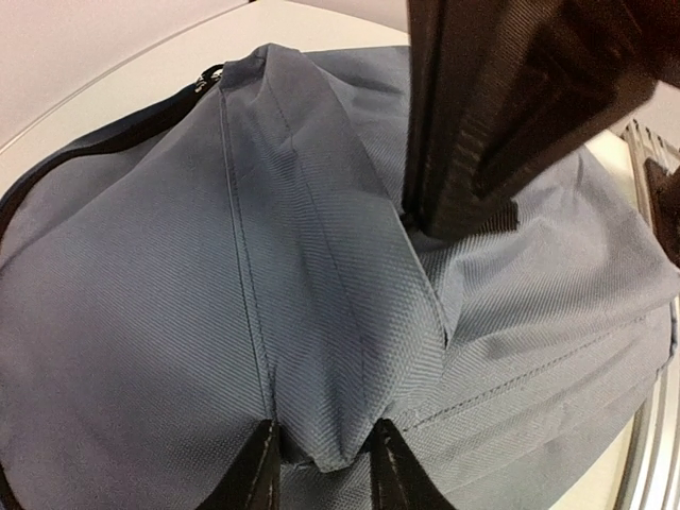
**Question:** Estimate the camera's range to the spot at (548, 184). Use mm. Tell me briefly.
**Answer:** Measured from the camera, the spot at (548, 184) is 174 mm away.

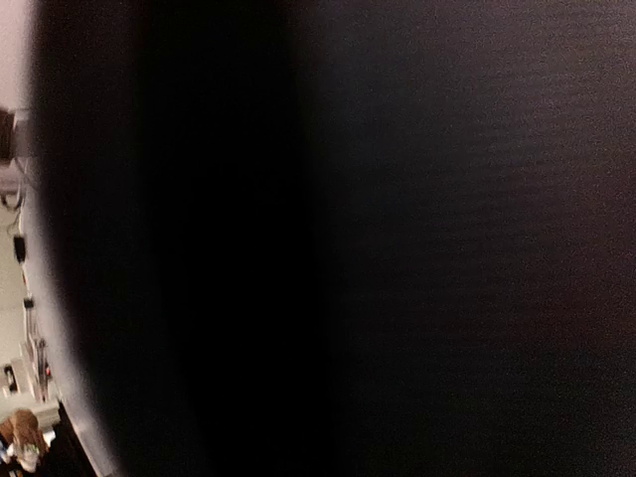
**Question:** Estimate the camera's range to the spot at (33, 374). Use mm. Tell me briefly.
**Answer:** Measured from the camera, the spot at (33, 374) is 723 mm away.

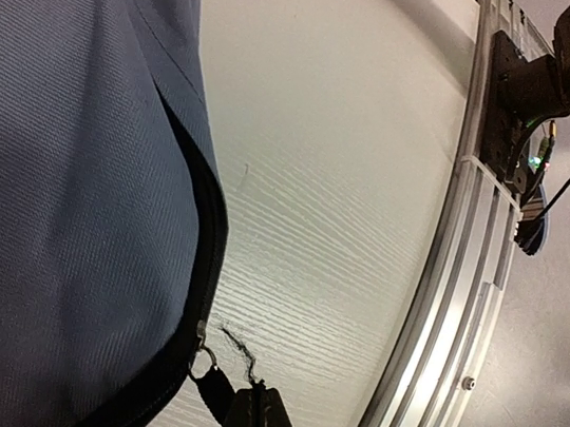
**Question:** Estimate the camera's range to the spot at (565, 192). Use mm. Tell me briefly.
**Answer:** Measured from the camera, the spot at (565, 192) is 377 mm away.

